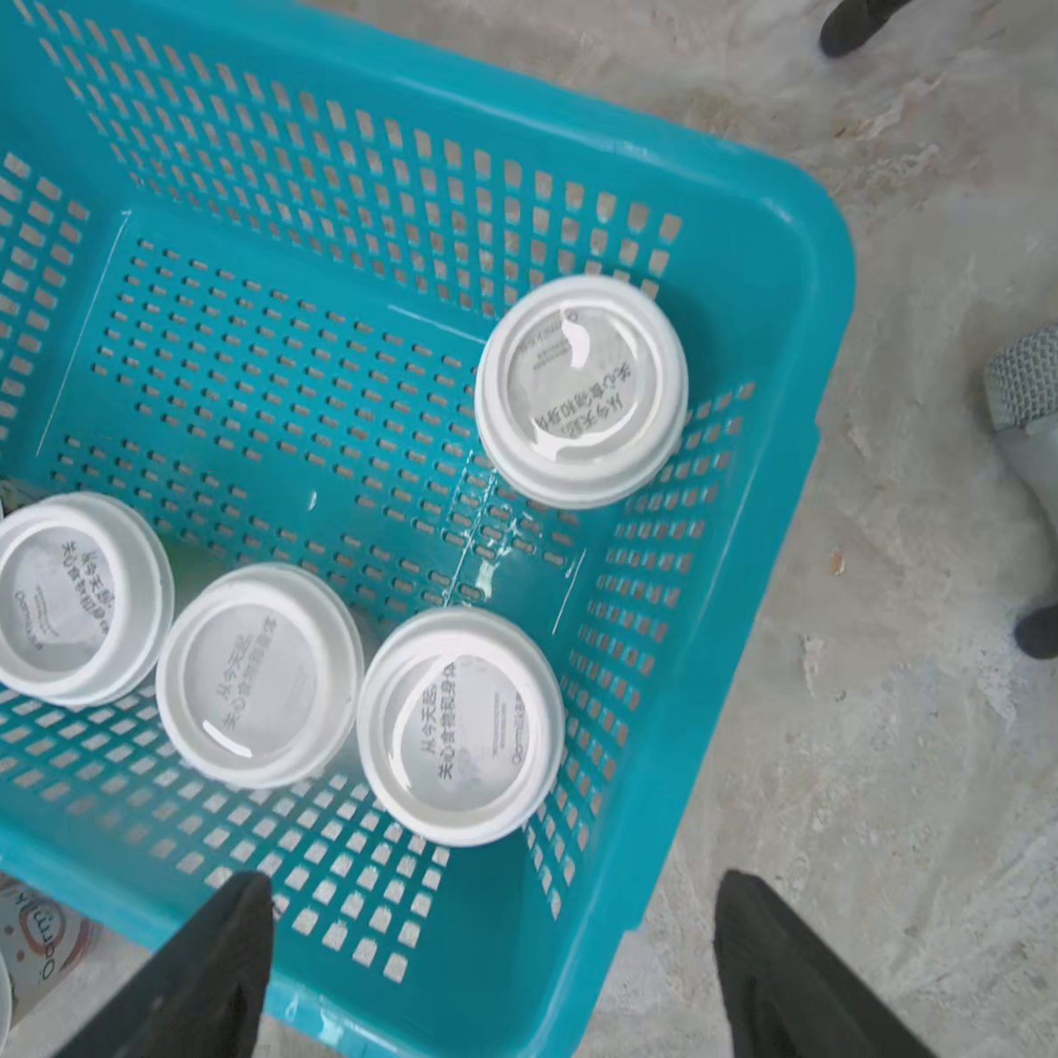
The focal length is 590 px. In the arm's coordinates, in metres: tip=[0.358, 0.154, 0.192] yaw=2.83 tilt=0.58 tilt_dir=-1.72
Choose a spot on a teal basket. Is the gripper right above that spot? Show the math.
Teal basket: pixel (800, 385)
Spot straight below the gripper: (529, 760)
Gap right in the image ≈ 0.077 m
Gap up in the image ≈ 0.103 m
Image right, in the arm's axes = (cos(yaw), sin(yaw)) = (cos(2.83), sin(2.83)) = (-0.952, 0.307)
Image up, in the arm's axes = (-sin(yaw), cos(yaw)) = (-0.307, -0.952)
Move = gap right × image right + gap up × image up = 0.077 × (-0.952, 0.307) + 0.103 × (-0.307, -0.952) = (-0.105, -0.074) m
Target = tip + move = (0.358, 0.154) + (-0.105, -0.074) = (0.253, 0.080) m
Distance to move = √((-0.105)² + (-0.074)²) = 0.128 m
Lined up (within 0.02 m)? 0.128 ≥ 0.02, so no
